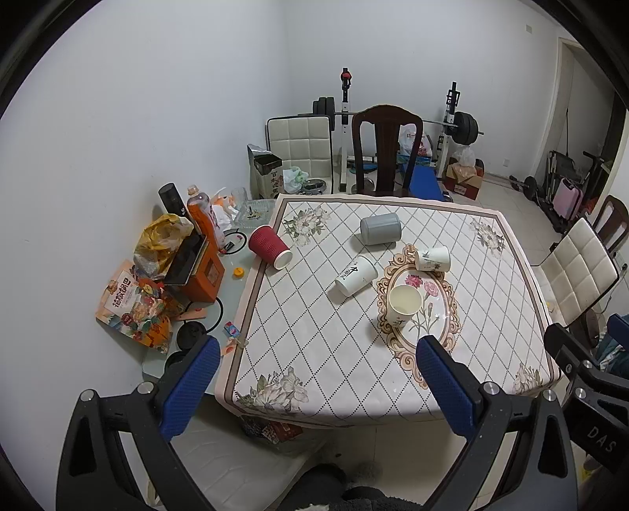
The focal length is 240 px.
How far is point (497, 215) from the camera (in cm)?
77.2
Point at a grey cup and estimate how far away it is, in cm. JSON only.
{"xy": [381, 228], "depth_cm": 64.7}
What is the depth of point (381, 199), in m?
0.84
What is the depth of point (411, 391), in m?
0.43
